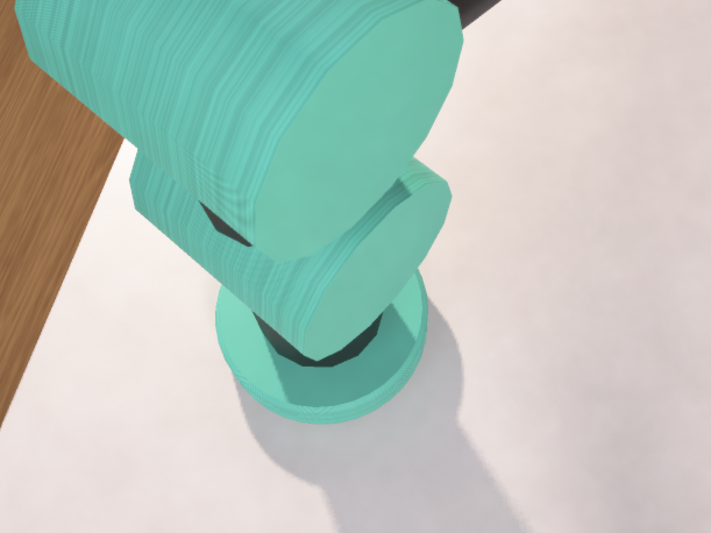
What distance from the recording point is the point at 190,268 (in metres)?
0.627

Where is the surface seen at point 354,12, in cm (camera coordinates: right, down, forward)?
(0.0, -7.5, 25.6)

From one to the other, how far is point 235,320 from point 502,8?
0.341m

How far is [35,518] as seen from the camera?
56.5 centimetres

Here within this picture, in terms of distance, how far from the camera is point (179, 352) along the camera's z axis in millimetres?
603

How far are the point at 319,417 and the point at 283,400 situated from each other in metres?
0.026

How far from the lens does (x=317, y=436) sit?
57.5 centimetres

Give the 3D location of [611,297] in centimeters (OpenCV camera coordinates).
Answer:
(17.9, 2.2, 60.1)

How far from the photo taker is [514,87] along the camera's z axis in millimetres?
672

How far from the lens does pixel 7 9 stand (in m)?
1.522

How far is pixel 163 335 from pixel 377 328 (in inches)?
6.12

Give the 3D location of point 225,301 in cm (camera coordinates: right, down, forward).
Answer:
(-8.6, 2.3, 57.8)

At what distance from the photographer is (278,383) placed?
21.83 inches

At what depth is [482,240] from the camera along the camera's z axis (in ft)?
2.044

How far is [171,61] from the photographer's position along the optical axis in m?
0.267

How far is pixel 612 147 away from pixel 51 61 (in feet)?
1.487
